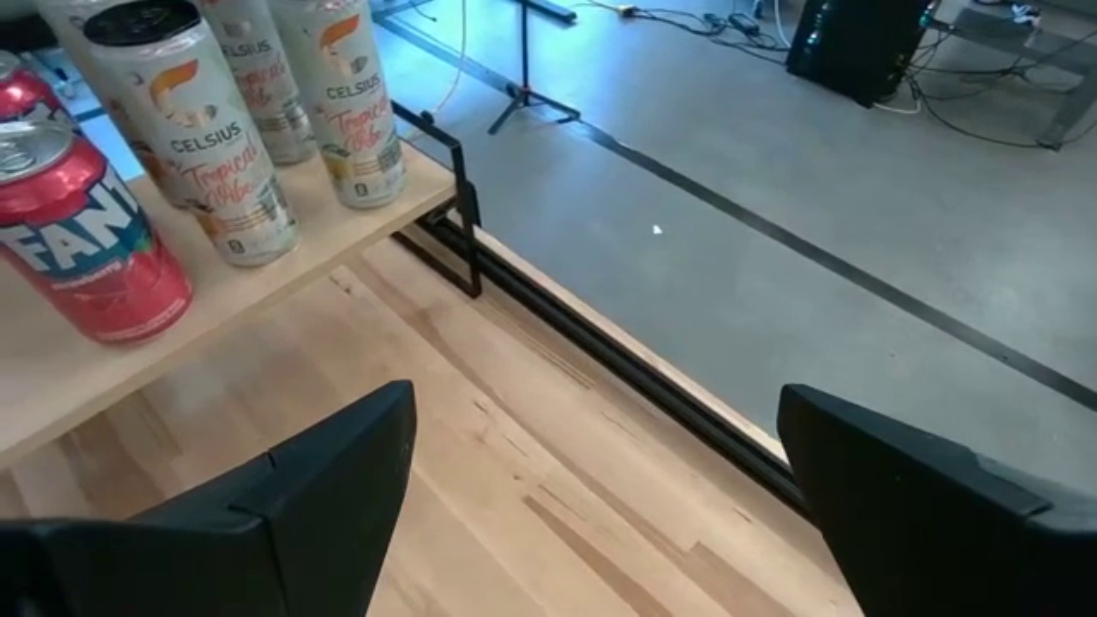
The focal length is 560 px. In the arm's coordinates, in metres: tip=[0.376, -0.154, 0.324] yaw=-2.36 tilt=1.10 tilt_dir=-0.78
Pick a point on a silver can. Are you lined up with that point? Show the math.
Silver can: at (252, 26)
Where the gripper would land, going straight down: below the picture
Error right in the picture ≈ -0.222 m
Error up in the picture ≈ 0.331 m
Picture right, in the arm's axes = (cos(yaw), sin(yaw)) = (cos(-2.36), sin(-2.36)) = (-0.710, -0.704)
Picture up, in the arm's axes = (-sin(yaw), cos(yaw)) = (0.704, -0.710)
Move = error right × picture right + error up × picture up = -0.222 × (-0.710, -0.704) + 0.331 × (0.704, -0.710) = (0.391, -0.079) m
Target = tip + move = (0.376, -0.154) + (0.391, -0.079) = (0.767, -0.233) m
Length of the move = √(0.391² + (-0.079)²) = 0.399 m
Lined up (within 0.02 m)? 0.399 ≥ 0.02, so no
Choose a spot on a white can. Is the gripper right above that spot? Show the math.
White can: at (326, 26)
Where the gripper would land, going straight down: below the picture
Error right in the picture ≈ -0.152 m
Error up in the picture ≈ 0.284 m
Picture right, in the arm's axes = (cos(yaw), sin(yaw)) = (cos(-2.36), sin(-2.36)) = (-0.710, -0.704)
Picture up, in the arm's axes = (-sin(yaw), cos(yaw)) = (0.704, -0.710)
Move = error right × picture right + error up × picture up = -0.152 × (-0.710, -0.704) + 0.284 × (0.704, -0.710) = (0.308, -0.095) m
Target = tip + move = (0.376, -0.154) + (0.308, -0.095) = (0.684, -0.249) m
Length of the move = √(0.308² + (-0.095)²) = 0.322 m
Lined up (within 0.02 m)? 0.322 ≥ 0.02, so no
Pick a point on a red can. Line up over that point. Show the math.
Red can: at (81, 245)
Where the gripper would land, going straight down: below the picture
Error right in the picture ≈ -0.254 m
Error up in the picture ≈ 0.149 m
Picture right, in the arm's axes = (cos(yaw), sin(yaw)) = (cos(-2.36), sin(-2.36)) = (-0.710, -0.704)
Picture up, in the arm's axes = (-sin(yaw), cos(yaw)) = (0.704, -0.710)
Move = error right × picture right + error up × picture up = -0.254 × (-0.710, -0.704) + 0.149 × (0.704, -0.710) = (0.285, 0.073) m
Target = tip + move = (0.376, -0.154) + (0.285, 0.073) = (0.661, -0.081) m
Length of the move = √(0.285² + 0.073²) = 0.294 m
Already lined up (within 0.02 m)? 0.294 ≥ 0.02, so no
